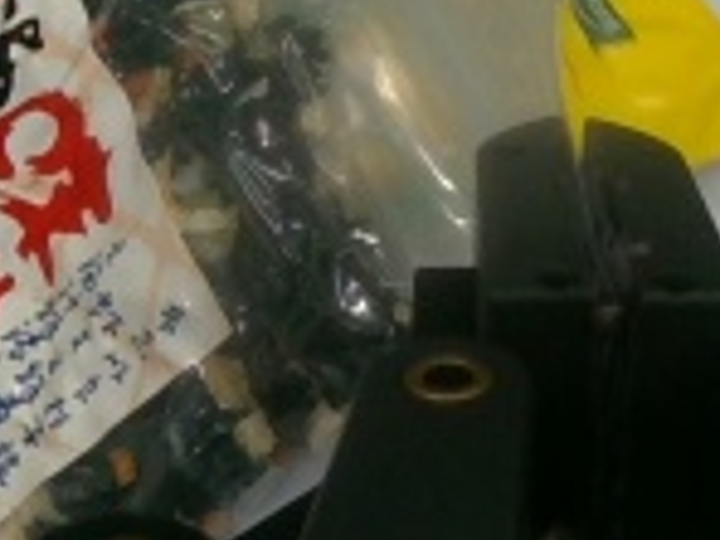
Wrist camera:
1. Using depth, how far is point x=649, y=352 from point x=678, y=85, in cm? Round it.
31 centimeters
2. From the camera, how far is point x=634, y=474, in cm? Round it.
8 centimeters
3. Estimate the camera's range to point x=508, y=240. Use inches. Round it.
3 inches
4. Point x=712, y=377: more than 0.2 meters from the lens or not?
No
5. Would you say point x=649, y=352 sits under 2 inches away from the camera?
No
